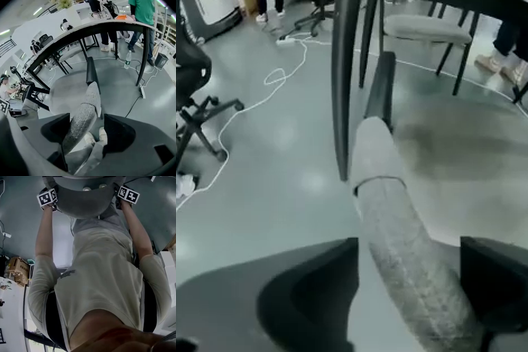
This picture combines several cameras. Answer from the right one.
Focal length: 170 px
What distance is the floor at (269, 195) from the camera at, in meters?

About 0.829 meters

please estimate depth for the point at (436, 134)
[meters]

About 0.306 meters

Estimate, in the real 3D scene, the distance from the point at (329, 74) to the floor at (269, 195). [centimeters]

About 88.9 centimeters

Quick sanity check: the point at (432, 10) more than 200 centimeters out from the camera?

Nope

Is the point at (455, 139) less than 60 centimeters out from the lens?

Yep

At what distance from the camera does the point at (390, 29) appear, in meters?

About 0.561 meters

